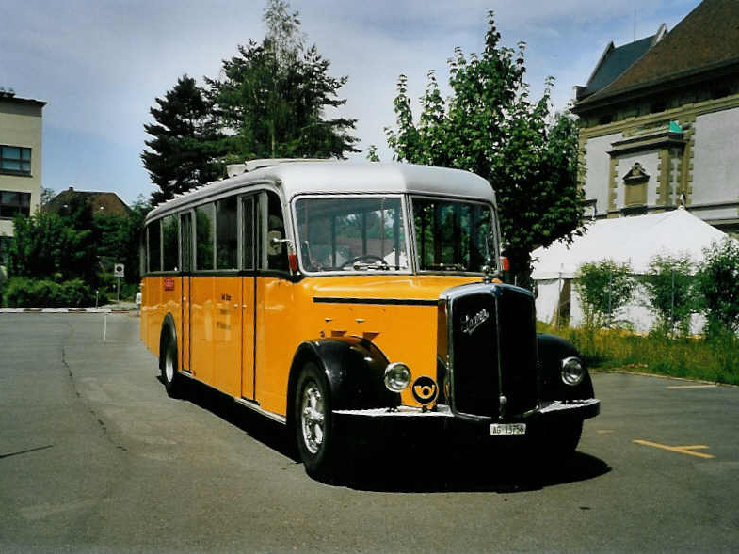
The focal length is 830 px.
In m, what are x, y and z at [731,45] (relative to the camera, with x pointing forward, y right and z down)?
(12.30, 5.34, -3.42)

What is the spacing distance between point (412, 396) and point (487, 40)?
33.0ft

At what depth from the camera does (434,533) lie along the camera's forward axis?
5.23 metres

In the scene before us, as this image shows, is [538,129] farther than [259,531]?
Yes

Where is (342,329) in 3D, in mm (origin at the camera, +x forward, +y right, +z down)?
(7000, -229, 442)

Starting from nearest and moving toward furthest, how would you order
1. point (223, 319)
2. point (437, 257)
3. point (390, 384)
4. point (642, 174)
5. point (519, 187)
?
point (390, 384)
point (437, 257)
point (223, 319)
point (519, 187)
point (642, 174)

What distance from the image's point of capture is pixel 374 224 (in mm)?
7586

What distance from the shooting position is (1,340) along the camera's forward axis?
71.4 ft

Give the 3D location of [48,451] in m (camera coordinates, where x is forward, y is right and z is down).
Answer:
(7.72, -2.97, 1.61)

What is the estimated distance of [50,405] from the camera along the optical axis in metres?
10.6

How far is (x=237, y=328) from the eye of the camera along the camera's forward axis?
8.91 m

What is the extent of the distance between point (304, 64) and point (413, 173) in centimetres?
1158

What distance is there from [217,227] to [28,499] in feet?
14.6

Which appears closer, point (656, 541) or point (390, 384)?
point (656, 541)

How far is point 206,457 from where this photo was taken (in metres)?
7.63

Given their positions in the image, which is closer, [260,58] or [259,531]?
[259,531]

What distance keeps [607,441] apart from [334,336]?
11.4ft

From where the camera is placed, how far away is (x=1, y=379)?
13.4 metres

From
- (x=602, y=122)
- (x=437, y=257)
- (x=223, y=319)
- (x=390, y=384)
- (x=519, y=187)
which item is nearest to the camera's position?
(x=390, y=384)

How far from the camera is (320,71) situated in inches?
679

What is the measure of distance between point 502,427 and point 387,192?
2532 mm

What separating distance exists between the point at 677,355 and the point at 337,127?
10310 mm

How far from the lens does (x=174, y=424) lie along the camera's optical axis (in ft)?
31.2
